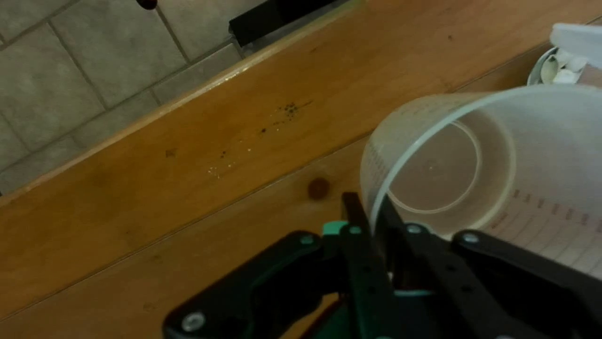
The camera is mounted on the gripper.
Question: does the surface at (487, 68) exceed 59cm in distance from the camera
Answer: No.

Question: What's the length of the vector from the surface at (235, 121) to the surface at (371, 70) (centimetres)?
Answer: About 10.3cm.

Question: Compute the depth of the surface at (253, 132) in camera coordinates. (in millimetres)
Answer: About 252mm.

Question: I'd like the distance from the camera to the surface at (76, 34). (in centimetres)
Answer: About 103.7cm.

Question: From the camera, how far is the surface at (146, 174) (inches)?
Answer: About 10.2in.

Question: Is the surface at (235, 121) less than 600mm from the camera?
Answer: Yes.

